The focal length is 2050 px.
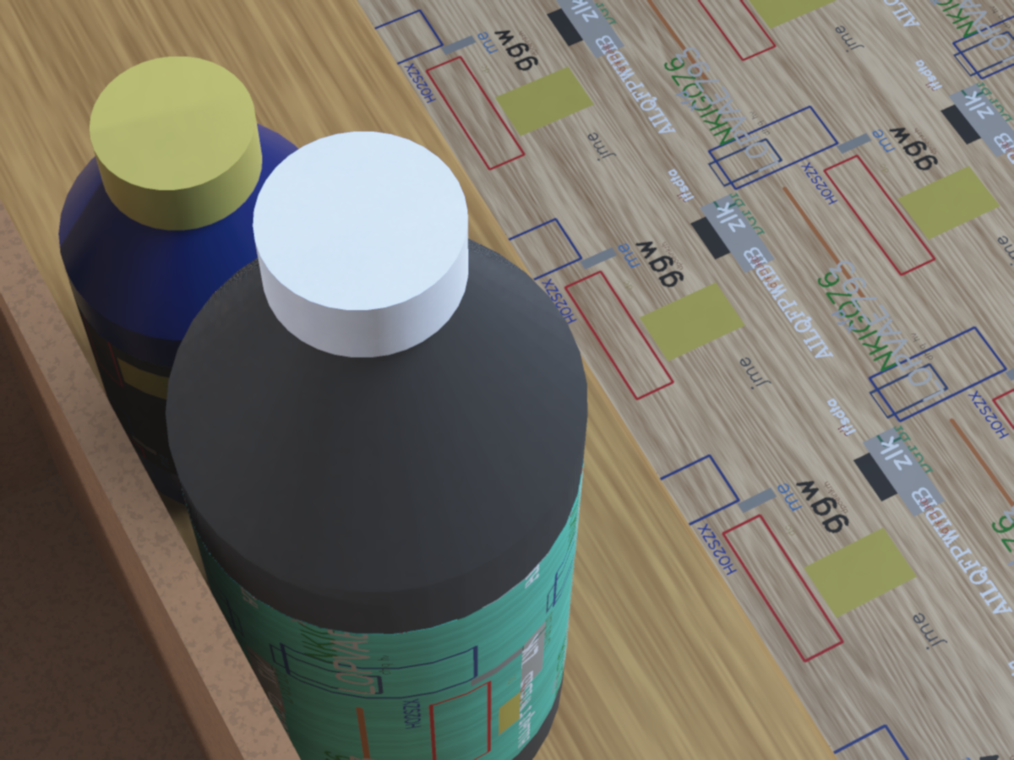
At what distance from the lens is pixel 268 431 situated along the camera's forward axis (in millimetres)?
308

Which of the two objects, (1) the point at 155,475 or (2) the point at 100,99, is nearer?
(2) the point at 100,99

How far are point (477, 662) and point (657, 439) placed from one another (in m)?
0.886

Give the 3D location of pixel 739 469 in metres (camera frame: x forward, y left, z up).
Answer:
(1.225, -0.139, -0.053)

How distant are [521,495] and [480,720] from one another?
2.99 inches

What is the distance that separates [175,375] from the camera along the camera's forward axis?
0.332 metres

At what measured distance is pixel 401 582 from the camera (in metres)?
0.316

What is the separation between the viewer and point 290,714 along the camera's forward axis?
379 millimetres

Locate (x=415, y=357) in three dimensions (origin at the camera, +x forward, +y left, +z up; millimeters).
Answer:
(299, 13, 3)

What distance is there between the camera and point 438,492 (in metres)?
0.310

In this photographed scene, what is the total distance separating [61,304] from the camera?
0.481 metres

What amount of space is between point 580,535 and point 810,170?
0.912 metres

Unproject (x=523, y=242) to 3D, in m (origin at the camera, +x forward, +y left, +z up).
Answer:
(1.302, -0.010, 0.087)

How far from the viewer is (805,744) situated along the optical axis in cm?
43.0

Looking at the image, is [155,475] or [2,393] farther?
[155,475]

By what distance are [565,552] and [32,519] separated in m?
0.150

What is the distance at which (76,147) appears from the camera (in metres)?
0.503

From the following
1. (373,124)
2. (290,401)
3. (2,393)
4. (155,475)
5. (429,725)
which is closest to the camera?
(290,401)

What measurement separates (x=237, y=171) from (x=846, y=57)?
1.057m

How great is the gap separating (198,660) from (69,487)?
13.6 centimetres

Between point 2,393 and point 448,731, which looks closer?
point 448,731

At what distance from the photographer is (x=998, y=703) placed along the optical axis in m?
1.154

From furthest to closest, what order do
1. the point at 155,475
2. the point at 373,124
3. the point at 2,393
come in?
the point at 373,124 → the point at 155,475 → the point at 2,393
